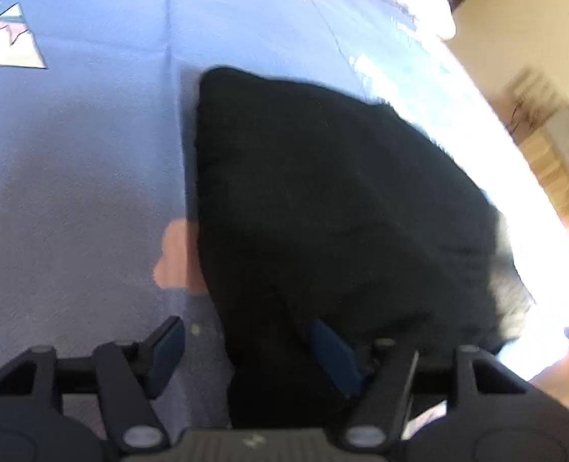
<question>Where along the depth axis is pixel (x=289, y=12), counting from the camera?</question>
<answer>Approximately 46.5 cm.</answer>
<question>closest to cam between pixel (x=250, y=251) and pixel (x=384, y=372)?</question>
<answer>Pixel (x=384, y=372).</answer>
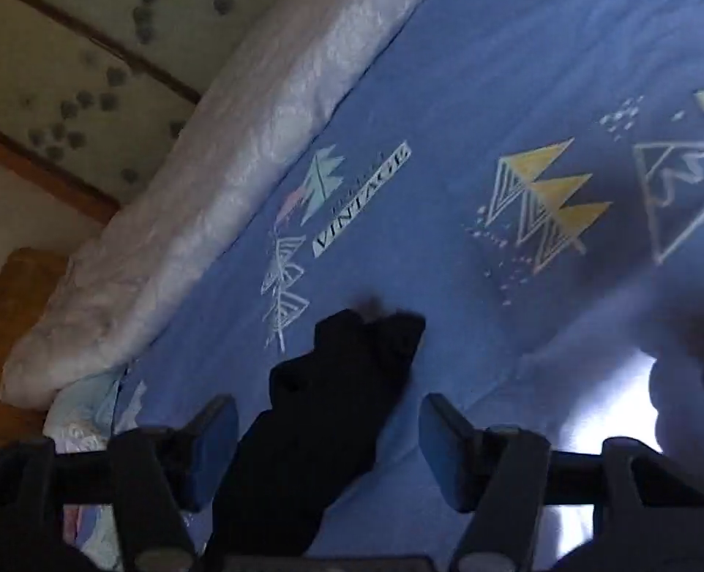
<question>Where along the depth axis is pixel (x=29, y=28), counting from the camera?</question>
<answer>Approximately 180.1 cm.</answer>
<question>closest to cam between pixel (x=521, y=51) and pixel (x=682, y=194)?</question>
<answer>Pixel (x=682, y=194).</answer>
